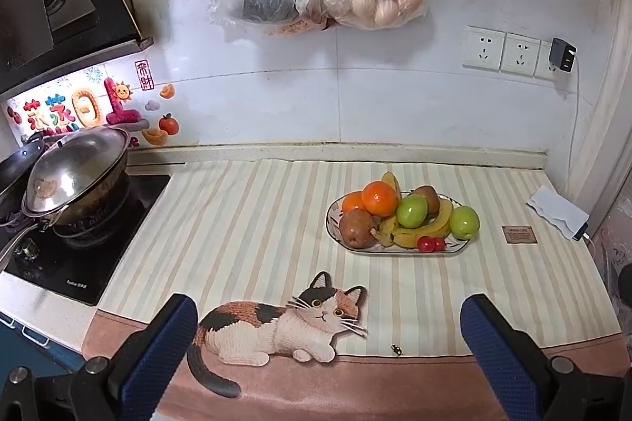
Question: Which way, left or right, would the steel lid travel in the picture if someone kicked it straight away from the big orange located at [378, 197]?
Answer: Left

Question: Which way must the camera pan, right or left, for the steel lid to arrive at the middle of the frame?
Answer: Left

